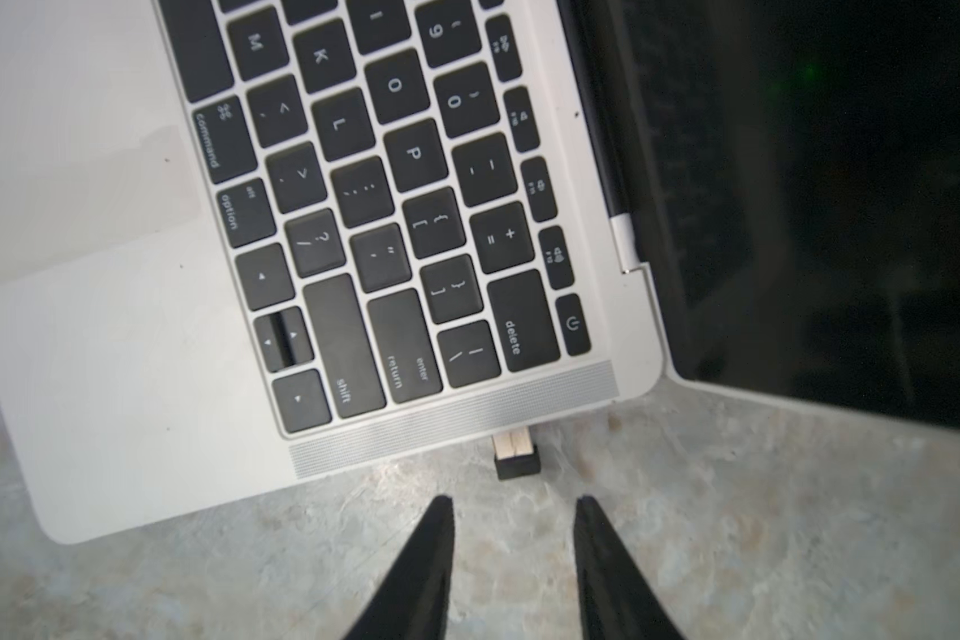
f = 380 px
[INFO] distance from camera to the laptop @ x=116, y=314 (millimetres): 122
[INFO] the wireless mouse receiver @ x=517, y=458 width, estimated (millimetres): 14
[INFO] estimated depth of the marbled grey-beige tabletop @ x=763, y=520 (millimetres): 125
